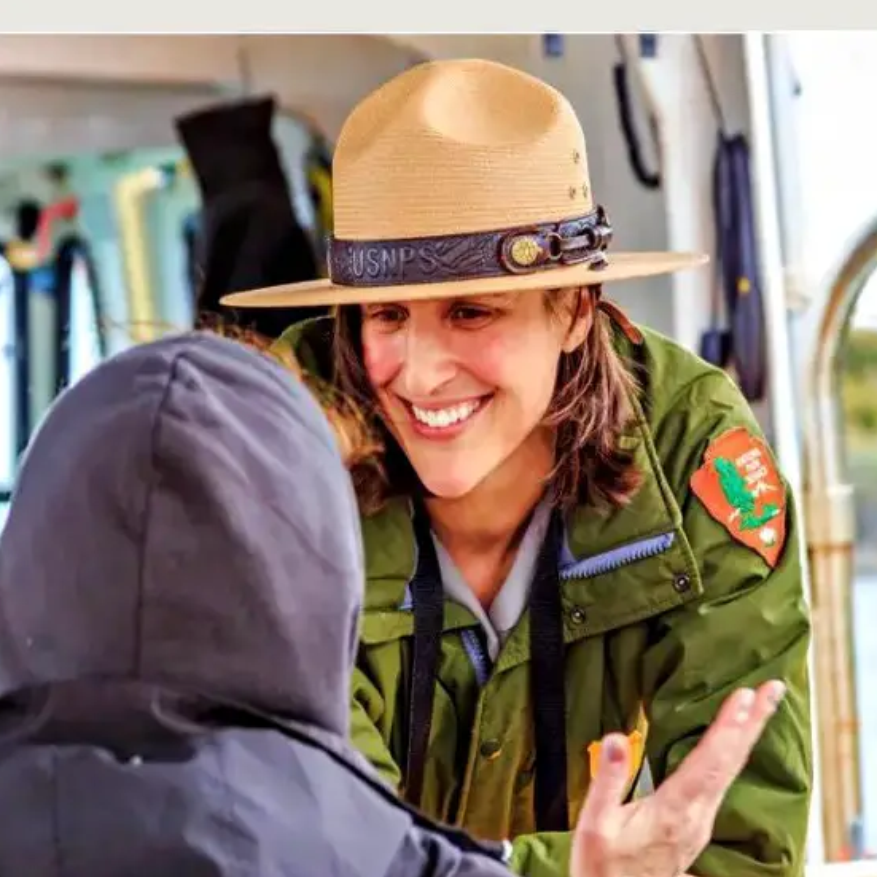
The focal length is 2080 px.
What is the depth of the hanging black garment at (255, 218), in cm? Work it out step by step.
Edge pixels: (243, 99), (270, 340)
True size ≈ 35.7 cm
Apparent size = √((270 - 243)² + (340 - 99)²) = 243 px
Distance from the camera = focal length × true size / apparent size = 2080 × 35.7 / 243 = 305.6 cm
